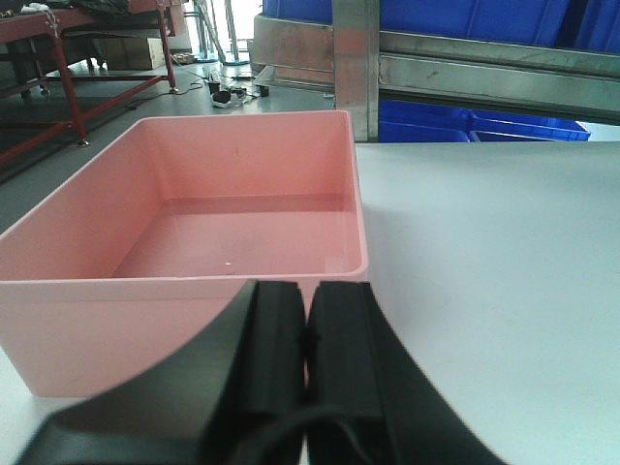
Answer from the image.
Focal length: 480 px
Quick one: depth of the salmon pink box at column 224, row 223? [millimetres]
536 millimetres
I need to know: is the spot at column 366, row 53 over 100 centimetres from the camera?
Nope
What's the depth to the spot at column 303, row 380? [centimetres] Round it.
8 centimetres
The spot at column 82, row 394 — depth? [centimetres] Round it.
33 centimetres
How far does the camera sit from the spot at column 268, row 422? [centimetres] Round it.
7 centimetres
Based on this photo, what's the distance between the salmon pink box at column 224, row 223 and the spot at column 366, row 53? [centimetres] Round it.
33 centimetres
